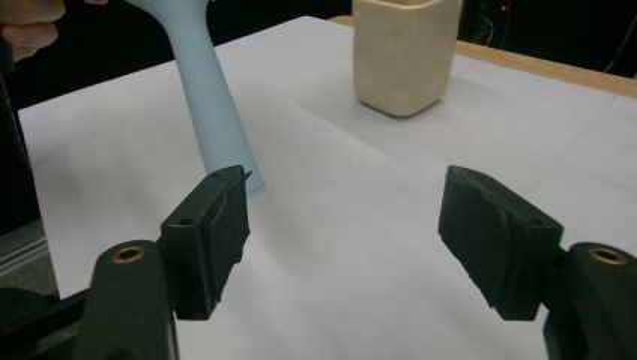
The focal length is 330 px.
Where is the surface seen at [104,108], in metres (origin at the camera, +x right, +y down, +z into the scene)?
(-0.270, -0.090, 0.409)

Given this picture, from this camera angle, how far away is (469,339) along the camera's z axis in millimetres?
171

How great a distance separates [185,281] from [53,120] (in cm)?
45.1

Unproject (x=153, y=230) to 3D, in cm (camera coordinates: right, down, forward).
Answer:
(-12.5, 3.9, 24.9)

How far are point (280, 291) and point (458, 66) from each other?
0.364 m

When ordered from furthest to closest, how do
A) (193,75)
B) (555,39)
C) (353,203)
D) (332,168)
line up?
(555,39) > (332,168) > (353,203) > (193,75)

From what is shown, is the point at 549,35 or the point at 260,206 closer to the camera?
the point at 260,206

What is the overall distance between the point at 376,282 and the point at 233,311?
0.088m

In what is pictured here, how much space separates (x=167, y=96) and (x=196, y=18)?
27.3 centimetres

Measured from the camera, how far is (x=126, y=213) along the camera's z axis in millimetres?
265

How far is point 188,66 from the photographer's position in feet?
0.571

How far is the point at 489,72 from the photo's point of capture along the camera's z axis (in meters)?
0.396

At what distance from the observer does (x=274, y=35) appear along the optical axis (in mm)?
570

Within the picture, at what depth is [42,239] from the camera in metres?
1.176

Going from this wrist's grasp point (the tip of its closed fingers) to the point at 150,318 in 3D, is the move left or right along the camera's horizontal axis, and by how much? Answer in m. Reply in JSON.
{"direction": "left", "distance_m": 0.035}

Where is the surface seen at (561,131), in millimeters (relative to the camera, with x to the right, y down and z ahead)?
(222, -44, 295)

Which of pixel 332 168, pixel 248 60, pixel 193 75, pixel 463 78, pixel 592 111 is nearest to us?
pixel 193 75

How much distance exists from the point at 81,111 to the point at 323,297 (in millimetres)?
402

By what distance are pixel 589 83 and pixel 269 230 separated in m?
0.418

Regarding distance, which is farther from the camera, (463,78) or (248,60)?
(248,60)

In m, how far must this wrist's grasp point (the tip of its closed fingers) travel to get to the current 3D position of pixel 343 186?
0.154

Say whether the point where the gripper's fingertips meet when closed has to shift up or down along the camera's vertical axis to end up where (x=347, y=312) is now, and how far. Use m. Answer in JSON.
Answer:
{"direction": "down", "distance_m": 0.070}

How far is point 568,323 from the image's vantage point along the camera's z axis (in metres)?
0.063

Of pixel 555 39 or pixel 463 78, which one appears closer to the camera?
pixel 463 78

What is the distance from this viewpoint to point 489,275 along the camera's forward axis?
0.264 feet

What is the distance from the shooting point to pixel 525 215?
0.237 feet

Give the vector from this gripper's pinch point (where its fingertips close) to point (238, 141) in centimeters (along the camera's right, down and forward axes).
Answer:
(-4.9, -2.6, 5.1)
